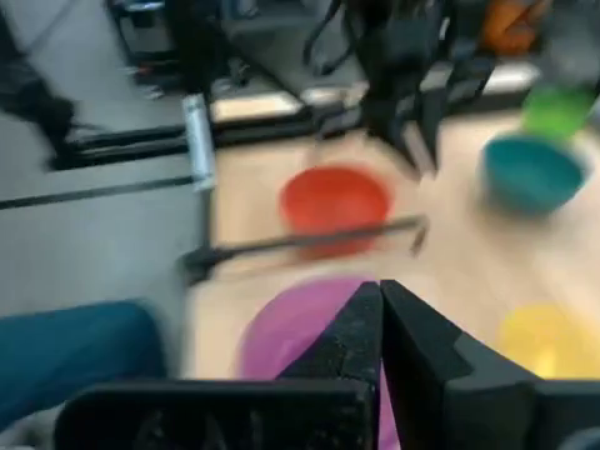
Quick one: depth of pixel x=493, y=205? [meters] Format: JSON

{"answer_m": 0.602}

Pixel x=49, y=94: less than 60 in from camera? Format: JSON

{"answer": true}

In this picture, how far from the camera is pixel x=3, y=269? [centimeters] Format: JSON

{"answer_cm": 173.0}

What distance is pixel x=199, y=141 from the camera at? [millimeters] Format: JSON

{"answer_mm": 679}

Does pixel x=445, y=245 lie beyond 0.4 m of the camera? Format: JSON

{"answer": true}

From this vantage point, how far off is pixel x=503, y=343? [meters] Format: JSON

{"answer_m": 0.430}

